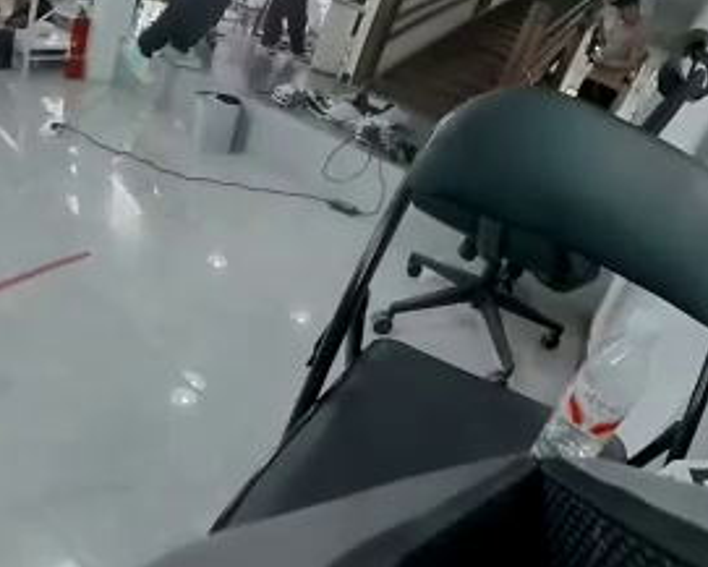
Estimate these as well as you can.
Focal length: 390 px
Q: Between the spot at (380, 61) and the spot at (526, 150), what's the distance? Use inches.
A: 151.7 in
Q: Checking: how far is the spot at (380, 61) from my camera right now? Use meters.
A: 3.694 m
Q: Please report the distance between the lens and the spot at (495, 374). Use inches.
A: 41.7 in
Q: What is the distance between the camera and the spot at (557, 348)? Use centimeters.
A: 130.1 cm
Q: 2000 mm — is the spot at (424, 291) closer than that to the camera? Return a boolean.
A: True
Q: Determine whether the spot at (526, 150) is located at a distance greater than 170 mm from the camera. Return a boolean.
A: True
